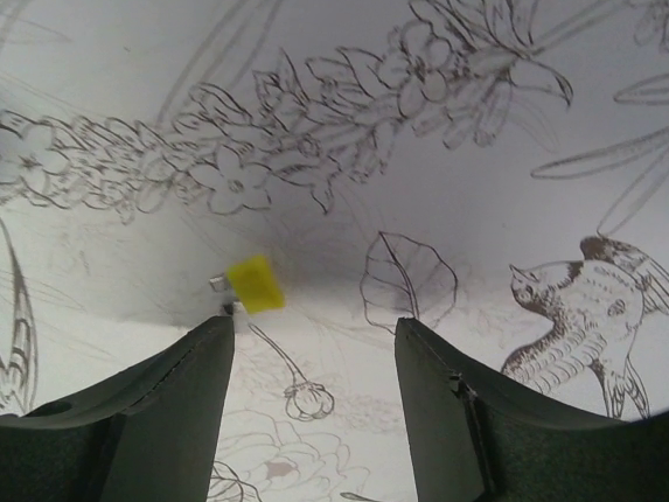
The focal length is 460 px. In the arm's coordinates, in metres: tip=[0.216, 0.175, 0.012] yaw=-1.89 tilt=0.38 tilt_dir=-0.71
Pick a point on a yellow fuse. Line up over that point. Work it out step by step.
Yellow fuse: at (251, 278)
Where the gripper would land: (301, 316)
Offset right in the image ≈ -0.015 m
Offset up in the image ≈ 0.016 m
Image right, in the arm's axes = (cos(yaw), sin(yaw)) = (cos(-1.89), sin(-1.89)) = (-0.314, -0.949)
Image up, in the arm's axes = (-sin(yaw), cos(yaw)) = (0.949, -0.314)
Move = offset right × image right + offset up × image up = -0.015 × (-0.314, -0.949) + 0.016 × (0.949, -0.314) = (0.020, 0.009) m
Target = tip + move = (0.216, 0.175) + (0.020, 0.009) = (0.236, 0.184) m
Length of the move = √(0.020² + 0.009²) = 0.022 m
Lined up already (within 0.02 m)? 0.022 ≥ 0.02, so no
